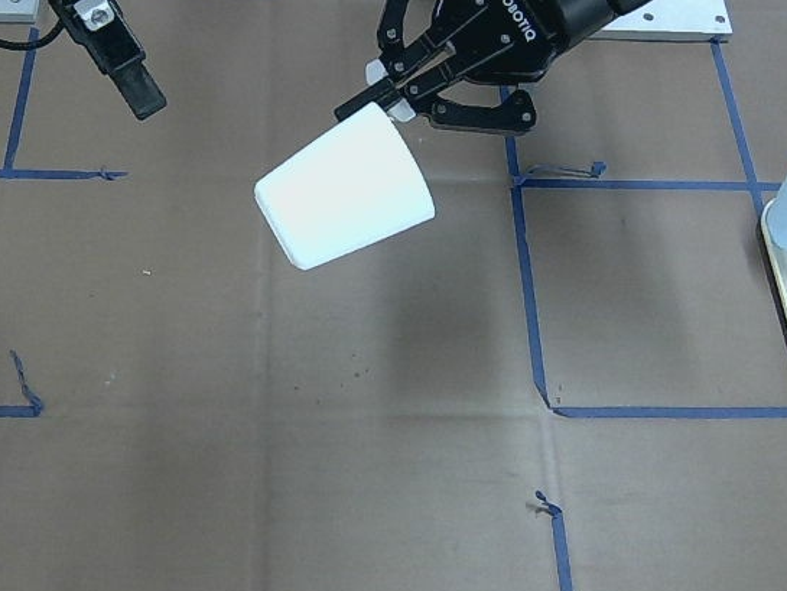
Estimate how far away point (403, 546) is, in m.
0.80
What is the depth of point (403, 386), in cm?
87.0
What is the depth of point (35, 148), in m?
0.98
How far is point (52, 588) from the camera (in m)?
0.77
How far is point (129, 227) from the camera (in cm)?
94.0
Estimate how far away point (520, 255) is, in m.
0.94
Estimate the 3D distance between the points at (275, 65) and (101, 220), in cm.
24.8
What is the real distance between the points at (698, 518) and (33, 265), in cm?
61.4
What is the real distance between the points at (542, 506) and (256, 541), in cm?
23.4
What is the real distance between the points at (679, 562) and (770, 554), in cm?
7.6
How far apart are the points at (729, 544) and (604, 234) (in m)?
0.30
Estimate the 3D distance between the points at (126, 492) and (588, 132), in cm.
57.0
